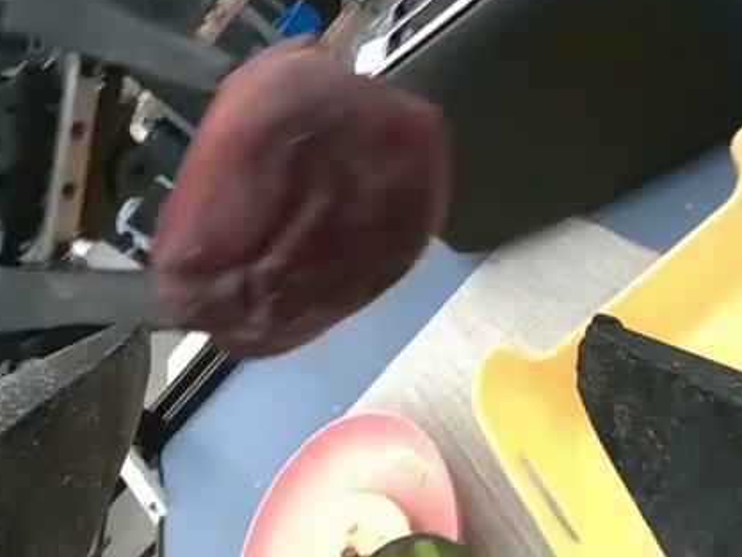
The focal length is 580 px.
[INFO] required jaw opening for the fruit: 5 centimetres
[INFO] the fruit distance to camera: 12 centimetres
